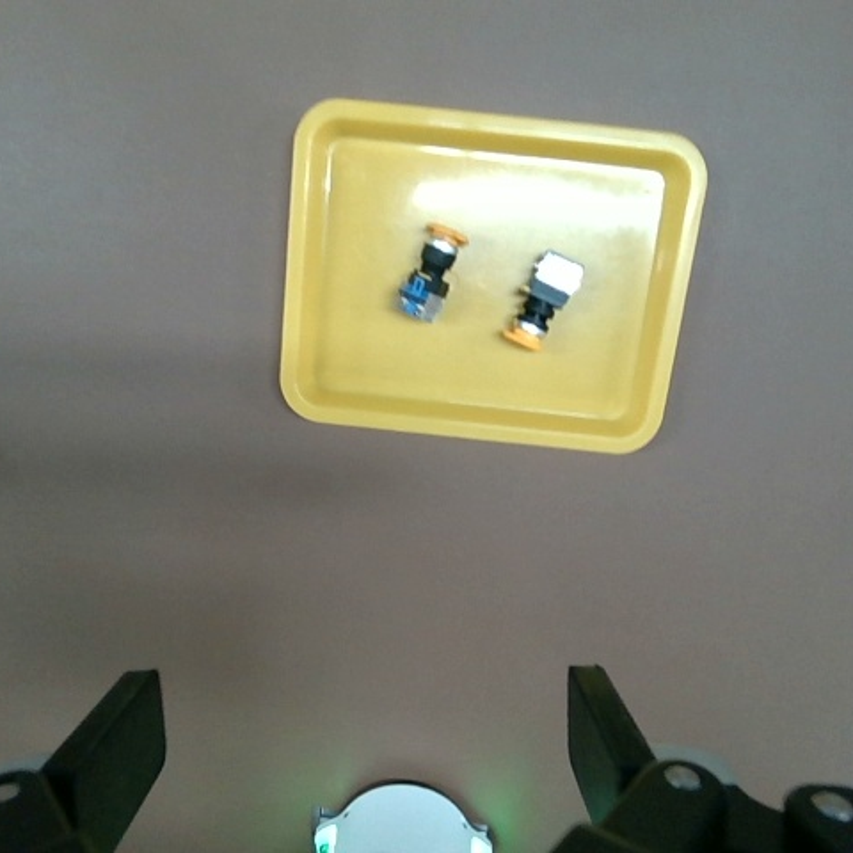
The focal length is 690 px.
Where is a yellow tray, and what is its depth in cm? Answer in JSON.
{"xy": [606, 196], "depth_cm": 57.8}
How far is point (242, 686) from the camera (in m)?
0.700
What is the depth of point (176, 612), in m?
0.683
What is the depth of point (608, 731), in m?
0.119
